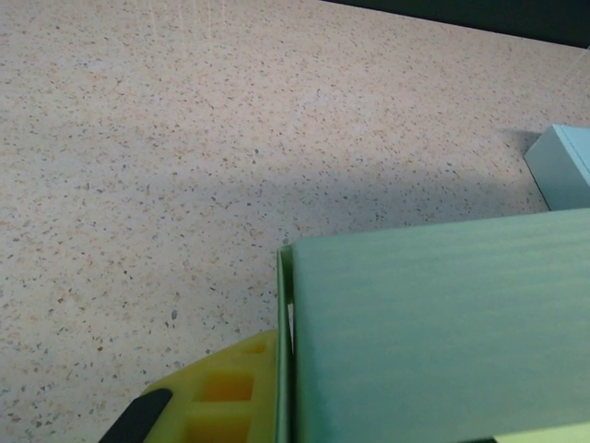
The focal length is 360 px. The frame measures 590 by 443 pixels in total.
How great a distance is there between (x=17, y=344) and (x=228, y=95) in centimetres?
23.8

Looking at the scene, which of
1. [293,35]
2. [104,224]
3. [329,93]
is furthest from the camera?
[293,35]

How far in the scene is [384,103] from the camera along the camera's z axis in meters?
0.35

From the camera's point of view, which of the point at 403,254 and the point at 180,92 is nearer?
the point at 403,254

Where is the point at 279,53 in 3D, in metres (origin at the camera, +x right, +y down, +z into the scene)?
(-0.016, -0.171, 0.366)

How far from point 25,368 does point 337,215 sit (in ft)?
0.68

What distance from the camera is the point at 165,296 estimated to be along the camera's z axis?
0.703 feet

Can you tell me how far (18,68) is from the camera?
297mm

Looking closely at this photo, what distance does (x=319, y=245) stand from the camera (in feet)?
0.22

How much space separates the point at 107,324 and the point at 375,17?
1.460 feet

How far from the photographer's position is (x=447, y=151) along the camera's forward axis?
1.070 feet

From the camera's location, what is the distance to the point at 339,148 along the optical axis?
0.31 m

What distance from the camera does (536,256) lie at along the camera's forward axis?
61 millimetres

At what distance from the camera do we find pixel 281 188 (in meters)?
0.27

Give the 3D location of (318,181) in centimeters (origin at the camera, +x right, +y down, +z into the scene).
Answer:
(1.8, -3.1, 28.3)

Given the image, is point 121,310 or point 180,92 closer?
point 121,310

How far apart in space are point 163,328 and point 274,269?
0.07 m

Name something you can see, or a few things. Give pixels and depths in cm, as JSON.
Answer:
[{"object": "green panel", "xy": [442, 332], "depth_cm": 5.0}]
